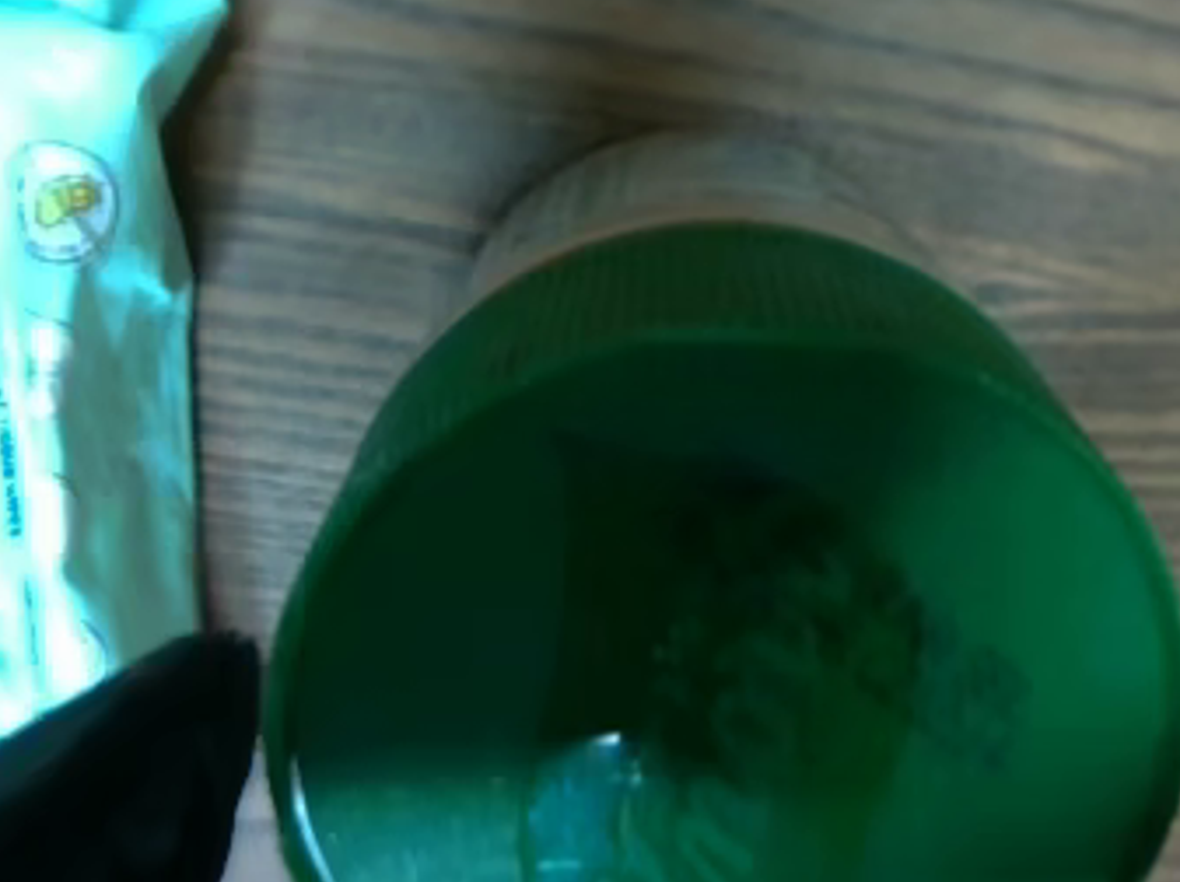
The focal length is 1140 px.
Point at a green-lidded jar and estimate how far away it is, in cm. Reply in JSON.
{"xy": [733, 652], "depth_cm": 7.8}
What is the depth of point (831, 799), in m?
0.080
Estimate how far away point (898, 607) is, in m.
0.078
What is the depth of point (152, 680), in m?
0.082
